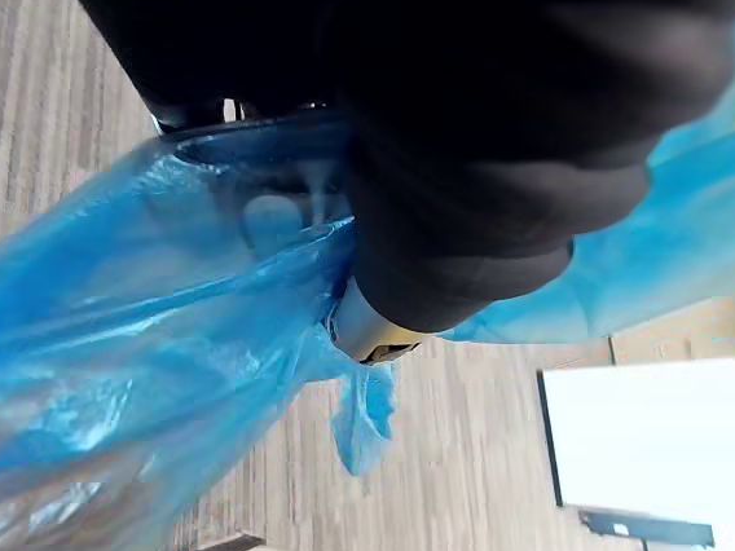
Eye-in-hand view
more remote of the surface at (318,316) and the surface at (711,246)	the surface at (318,316)
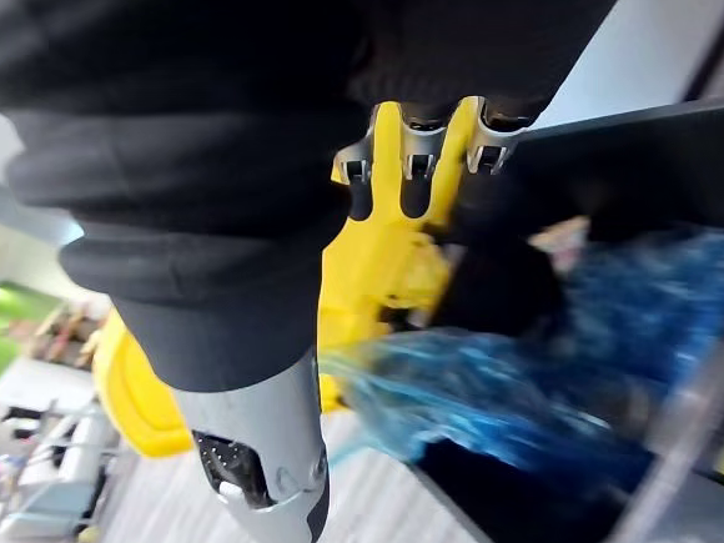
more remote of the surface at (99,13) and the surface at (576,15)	the surface at (576,15)
